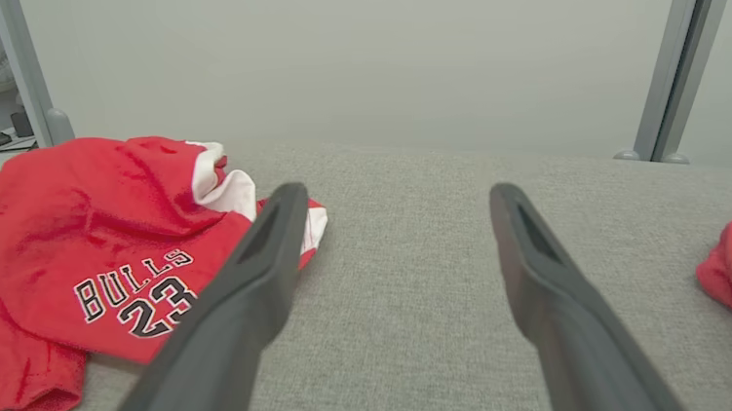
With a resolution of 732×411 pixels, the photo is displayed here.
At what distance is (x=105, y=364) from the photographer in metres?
0.243

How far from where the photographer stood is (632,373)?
2.48 inches

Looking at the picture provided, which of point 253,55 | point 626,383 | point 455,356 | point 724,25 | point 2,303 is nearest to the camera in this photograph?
point 626,383

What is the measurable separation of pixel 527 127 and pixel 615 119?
0.126m

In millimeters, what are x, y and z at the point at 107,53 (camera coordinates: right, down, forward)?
(-423, -251, 793)

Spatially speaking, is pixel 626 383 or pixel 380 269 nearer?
pixel 626 383

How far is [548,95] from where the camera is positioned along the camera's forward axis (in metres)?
0.658

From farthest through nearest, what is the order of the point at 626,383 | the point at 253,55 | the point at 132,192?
1. the point at 253,55
2. the point at 132,192
3. the point at 626,383

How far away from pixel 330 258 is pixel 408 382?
0.098 meters

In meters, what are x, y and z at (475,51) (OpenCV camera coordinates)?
(0.154, -0.220, 0.649)

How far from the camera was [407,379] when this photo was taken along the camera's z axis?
8.83 inches

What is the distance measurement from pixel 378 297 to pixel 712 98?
621 mm

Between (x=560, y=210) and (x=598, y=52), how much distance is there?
1.289 feet

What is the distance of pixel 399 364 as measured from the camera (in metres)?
0.231

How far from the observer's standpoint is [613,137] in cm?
67.0

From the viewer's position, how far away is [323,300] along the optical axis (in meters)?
0.268

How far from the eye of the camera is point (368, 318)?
25.5 cm

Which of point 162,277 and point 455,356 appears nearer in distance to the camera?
point 455,356

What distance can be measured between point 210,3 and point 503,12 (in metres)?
0.430

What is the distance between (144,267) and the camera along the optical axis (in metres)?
0.293

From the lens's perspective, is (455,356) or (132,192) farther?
(132,192)

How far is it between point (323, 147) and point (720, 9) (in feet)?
1.790

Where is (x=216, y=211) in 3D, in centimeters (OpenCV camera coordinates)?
(-9.6, 0.4, 31.9)
